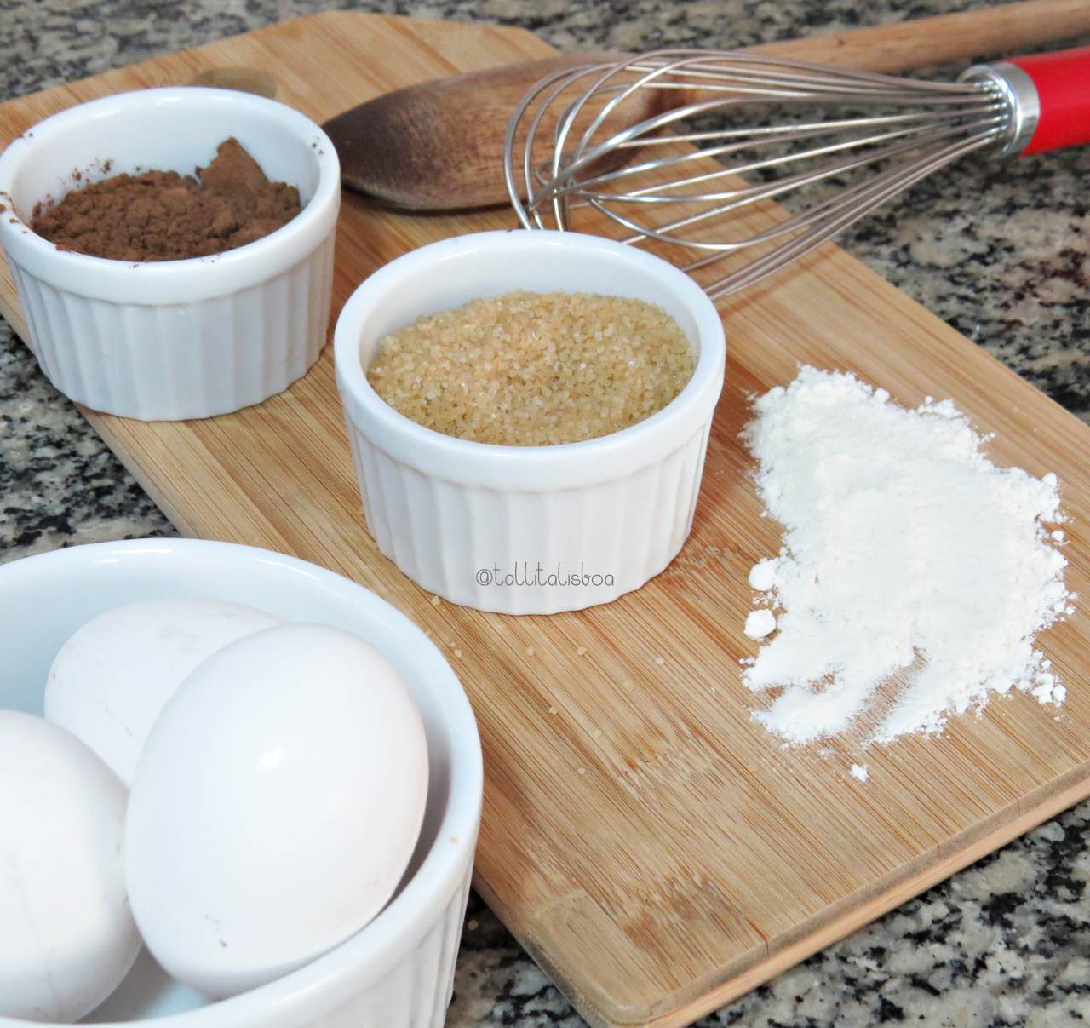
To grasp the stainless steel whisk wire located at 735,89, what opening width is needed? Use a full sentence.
A grasp on the stainless steel whisk wire located at 735,89 requires a jaw opening of about 2.1 in.
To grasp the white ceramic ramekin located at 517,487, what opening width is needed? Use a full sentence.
A grasp on the white ceramic ramekin located at 517,487 requires a jaw opening of about 2.9 in.
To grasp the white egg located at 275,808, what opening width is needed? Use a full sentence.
A grasp on the white egg located at 275,808 requires a jaw opening of about 1.6 in.
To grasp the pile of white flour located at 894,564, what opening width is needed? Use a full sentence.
A grasp on the pile of white flour located at 894,564 requires a jaw opening of about 2.5 in.
